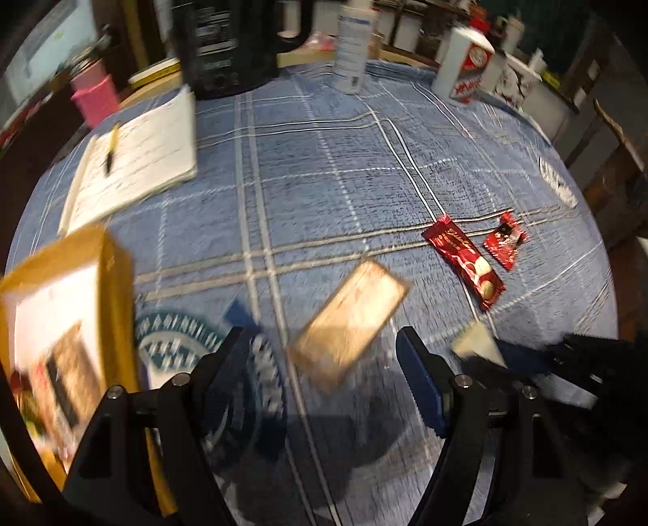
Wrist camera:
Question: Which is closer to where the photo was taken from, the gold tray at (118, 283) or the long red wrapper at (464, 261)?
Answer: the gold tray

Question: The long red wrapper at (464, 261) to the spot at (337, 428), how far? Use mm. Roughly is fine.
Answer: approx. 152 mm

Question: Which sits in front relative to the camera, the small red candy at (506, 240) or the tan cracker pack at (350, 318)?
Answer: the tan cracker pack

